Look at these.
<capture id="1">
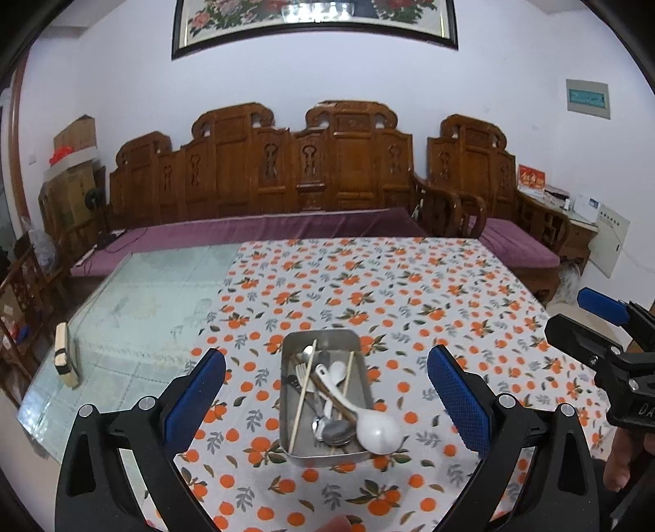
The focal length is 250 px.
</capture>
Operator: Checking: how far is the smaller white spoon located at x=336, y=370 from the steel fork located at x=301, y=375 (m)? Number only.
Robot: 0.054
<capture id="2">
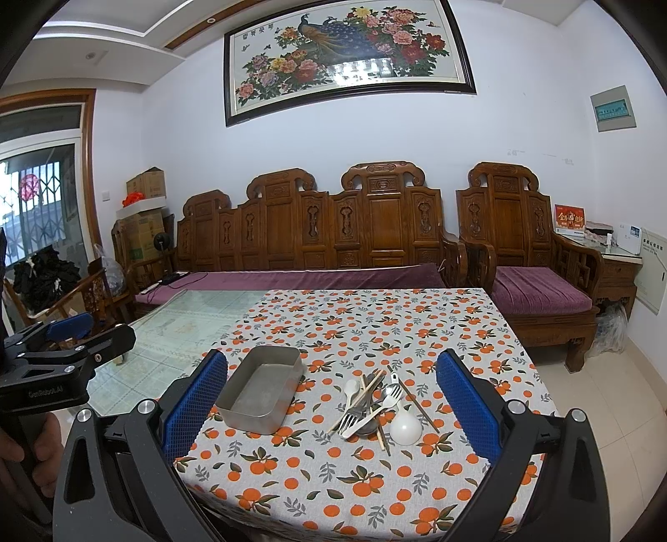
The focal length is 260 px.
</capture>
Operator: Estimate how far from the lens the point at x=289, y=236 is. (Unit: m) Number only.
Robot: 1.688
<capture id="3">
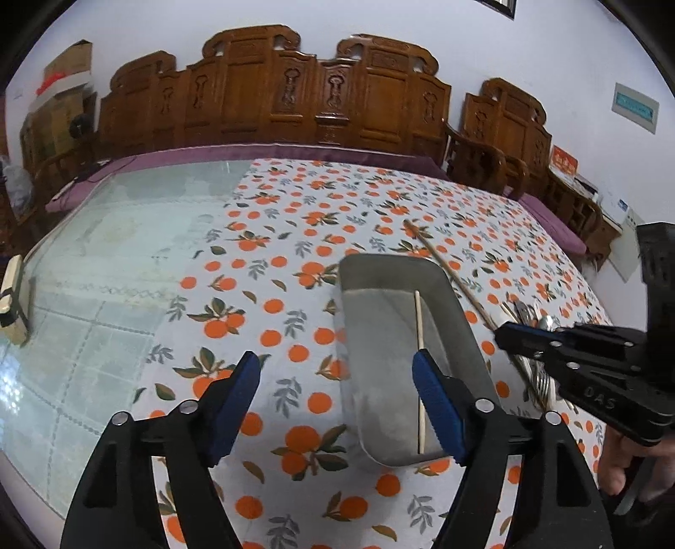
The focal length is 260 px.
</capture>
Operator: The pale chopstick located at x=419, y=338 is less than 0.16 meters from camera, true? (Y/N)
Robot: N
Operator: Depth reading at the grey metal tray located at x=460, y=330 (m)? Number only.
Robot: 0.236
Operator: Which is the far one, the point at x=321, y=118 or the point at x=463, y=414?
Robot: point at x=321, y=118
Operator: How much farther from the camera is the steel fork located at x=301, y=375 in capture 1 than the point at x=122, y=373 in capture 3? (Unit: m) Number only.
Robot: 0.171
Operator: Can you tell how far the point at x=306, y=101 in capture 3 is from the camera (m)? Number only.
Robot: 1.015
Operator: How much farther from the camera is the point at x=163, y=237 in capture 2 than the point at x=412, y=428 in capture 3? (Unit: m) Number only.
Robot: 1.530
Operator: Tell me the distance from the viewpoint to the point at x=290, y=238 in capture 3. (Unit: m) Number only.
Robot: 0.368
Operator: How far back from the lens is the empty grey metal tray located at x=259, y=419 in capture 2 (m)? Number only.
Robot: 0.368
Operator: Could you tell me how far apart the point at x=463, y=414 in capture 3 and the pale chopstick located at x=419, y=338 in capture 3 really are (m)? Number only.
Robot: 0.203
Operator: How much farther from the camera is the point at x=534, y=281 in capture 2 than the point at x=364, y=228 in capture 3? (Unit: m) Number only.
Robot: 0.614
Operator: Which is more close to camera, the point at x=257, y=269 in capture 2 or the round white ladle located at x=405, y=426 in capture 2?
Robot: round white ladle located at x=405, y=426 in capture 2
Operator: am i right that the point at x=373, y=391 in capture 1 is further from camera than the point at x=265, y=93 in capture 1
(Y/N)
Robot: N
